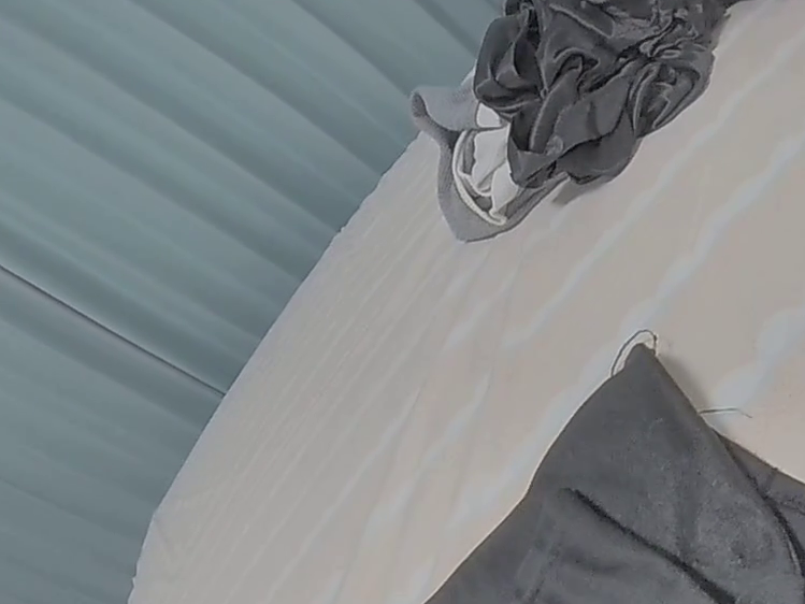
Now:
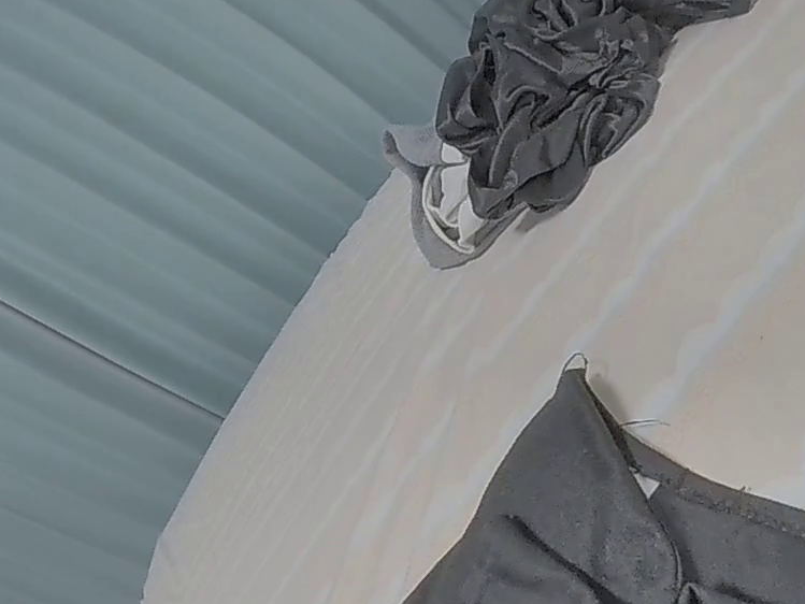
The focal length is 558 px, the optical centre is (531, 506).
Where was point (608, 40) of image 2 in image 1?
[661, 7]
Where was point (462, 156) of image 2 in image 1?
[501, 119]
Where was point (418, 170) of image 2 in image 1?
[448, 134]
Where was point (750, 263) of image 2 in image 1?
out of view
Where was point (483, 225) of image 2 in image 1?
[518, 194]
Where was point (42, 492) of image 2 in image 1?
[38, 465]
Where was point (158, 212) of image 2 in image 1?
[165, 180]
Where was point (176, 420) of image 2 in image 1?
[179, 396]
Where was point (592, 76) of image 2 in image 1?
[644, 44]
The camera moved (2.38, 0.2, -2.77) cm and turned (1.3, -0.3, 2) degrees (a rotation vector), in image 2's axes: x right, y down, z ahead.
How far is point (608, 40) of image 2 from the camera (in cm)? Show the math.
Match in image 1: (661, 7)
Lens distortion: too large to triangulate
Estimated depth ≈ 34.6 cm
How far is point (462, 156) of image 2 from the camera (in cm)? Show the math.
Match in image 1: (501, 119)
Lens distortion: too large to triangulate
Estimated depth ≈ 39.3 cm
